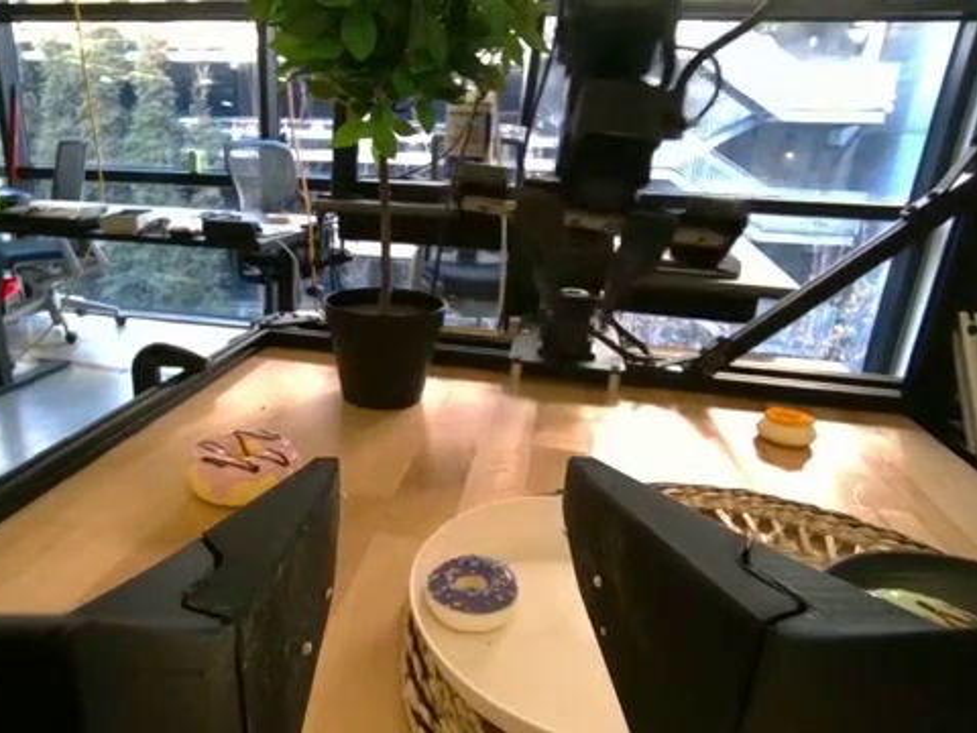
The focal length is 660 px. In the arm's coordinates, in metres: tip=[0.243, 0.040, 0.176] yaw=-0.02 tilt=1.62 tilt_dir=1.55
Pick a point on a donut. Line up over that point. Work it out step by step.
Donut: pixel (471, 589)
Spot straight below the gripper: below the image
Error right in the image ≈ 0.032 m
Error up in the image ≈ 0.180 m
Image right, in the arm's axes = (cos(yaw), sin(yaw)) = (cos(-0.02), sin(-0.02)) = (1.000, -0.020)
Image up, in the arm's axes = (-sin(yaw), cos(yaw)) = (0.020, 1.000)
Move = error right × image right + error up × image up = 0.032 × (1.000, -0.020) + 0.180 × (0.020, 1.000) = (0.036, 0.179) m
Goal = tip + move = (0.243, 0.040) + (0.036, 0.179) = (0.279, 0.219) m
Distance to move = √(0.036² + 0.179²) = 0.183 m
Lined up already (within 0.02 m)? 0.183 ≥ 0.02, so no
